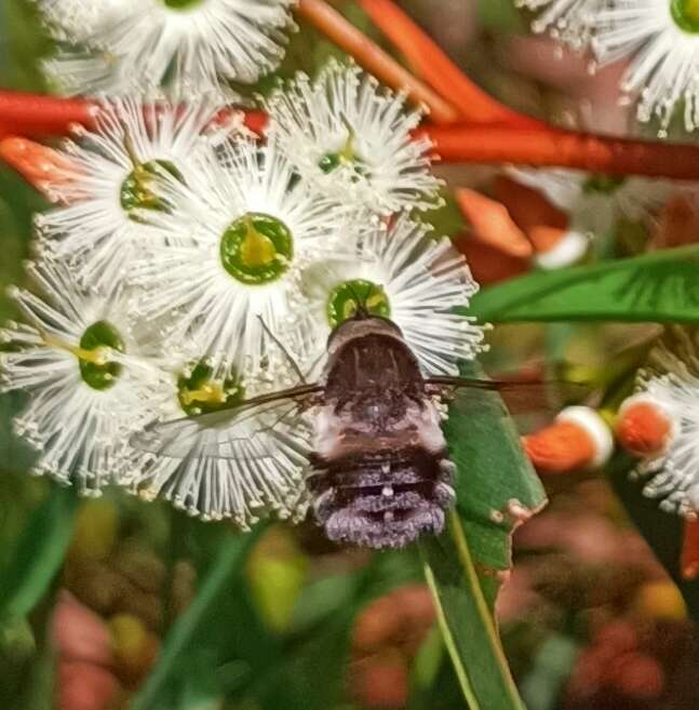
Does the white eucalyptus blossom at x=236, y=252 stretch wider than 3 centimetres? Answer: no
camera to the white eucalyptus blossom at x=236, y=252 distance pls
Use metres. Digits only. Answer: 0.110
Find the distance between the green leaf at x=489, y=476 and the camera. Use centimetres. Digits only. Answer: 11.6
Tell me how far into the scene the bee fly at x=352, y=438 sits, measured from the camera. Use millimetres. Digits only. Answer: 103
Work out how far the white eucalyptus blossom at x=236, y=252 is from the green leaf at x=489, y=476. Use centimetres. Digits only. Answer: 2.1
